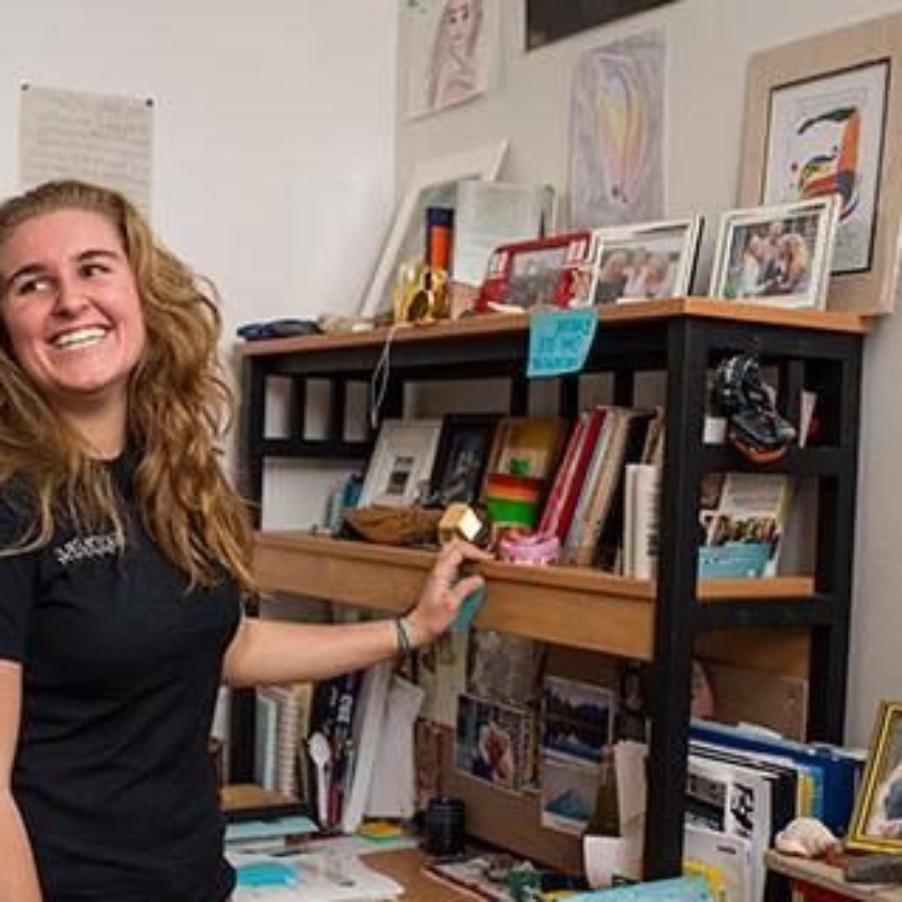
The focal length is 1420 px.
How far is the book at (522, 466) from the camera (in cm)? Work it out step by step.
Edge pixels: (535, 416), (504, 528)
Actual size ~ 17.0 cm
Size in the image = sqrt((535 - 504)**2 + (528 - 416)**2) = 116 px
Depth = focal length * actual size / size in the image = 1420 * 17.0 / 116 = 208.1 cm
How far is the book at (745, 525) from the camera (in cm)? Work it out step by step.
Edge pixels: (745, 473), (745, 578)
Actual size ~ 13.1 cm
Size in the image = 578 - 473 = 105 px
Depth = focal length * actual size / size in the image = 1420 * 13.1 / 105 = 177.2 cm
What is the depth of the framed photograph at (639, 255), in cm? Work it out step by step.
Edge pixels: (589, 266), (696, 255)
Actual size ~ 14.3 cm
Size in the image = sqrt((696 - 589)**2 + (266 - 255)**2) = 108 px
Depth = focal length * actual size / size in the image = 1420 * 14.3 / 108 = 188.0 cm
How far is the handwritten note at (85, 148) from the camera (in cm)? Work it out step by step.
Edge pixels: (17, 148), (153, 148)
Actual size ~ 23.4 cm
Size in the image = 153 - 17 = 136 px
Depth = focal length * actual size / size in the image = 1420 * 23.4 / 136 = 244.3 cm
